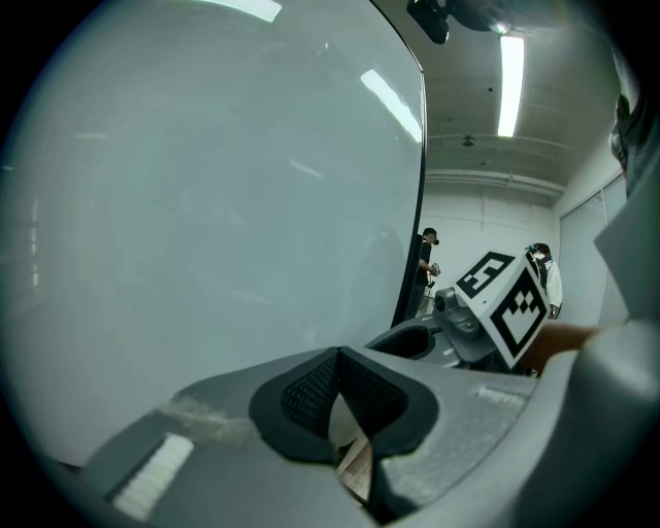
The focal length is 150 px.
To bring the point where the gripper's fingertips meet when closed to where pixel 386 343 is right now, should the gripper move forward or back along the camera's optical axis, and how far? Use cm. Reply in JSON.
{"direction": "forward", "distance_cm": 5.7}

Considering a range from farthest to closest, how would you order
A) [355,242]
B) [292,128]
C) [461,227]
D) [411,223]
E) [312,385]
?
1. [461,227]
2. [411,223]
3. [355,242]
4. [292,128]
5. [312,385]

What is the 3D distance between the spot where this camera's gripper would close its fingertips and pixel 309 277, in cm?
6.0

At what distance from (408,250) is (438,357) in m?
0.206

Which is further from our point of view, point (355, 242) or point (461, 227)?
point (461, 227)

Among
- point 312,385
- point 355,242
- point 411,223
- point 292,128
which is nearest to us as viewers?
point 312,385

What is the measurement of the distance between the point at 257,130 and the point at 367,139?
130 mm

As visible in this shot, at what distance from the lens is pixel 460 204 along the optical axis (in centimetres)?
238.4

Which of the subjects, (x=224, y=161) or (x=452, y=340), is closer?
(x=224, y=161)

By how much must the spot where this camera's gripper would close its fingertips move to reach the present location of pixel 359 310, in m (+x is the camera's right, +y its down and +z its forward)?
(0.028, 0.005, 0.092)

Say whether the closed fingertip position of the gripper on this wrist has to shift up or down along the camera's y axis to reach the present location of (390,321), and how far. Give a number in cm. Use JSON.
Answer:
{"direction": "down", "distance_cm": 5.0}

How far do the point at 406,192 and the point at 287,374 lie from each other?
290 millimetres

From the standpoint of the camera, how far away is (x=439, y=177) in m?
2.453

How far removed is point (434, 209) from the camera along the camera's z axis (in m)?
2.690

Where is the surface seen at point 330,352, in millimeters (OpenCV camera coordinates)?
(-1, 55, 94)

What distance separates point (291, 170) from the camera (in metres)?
0.104

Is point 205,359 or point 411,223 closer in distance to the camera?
point 205,359

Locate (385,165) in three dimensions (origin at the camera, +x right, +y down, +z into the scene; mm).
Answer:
(72, -139, 184)

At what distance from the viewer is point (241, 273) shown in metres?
0.096

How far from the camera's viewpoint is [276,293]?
4.67 inches

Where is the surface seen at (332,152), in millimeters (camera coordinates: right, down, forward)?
(0, -106, 124)

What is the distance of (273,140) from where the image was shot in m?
0.089

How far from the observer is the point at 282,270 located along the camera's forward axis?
0.118m

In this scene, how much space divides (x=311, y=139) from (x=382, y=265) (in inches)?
6.99

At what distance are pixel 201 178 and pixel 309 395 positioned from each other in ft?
0.445

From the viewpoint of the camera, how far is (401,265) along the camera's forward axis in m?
0.265

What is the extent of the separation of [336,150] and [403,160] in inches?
6.25
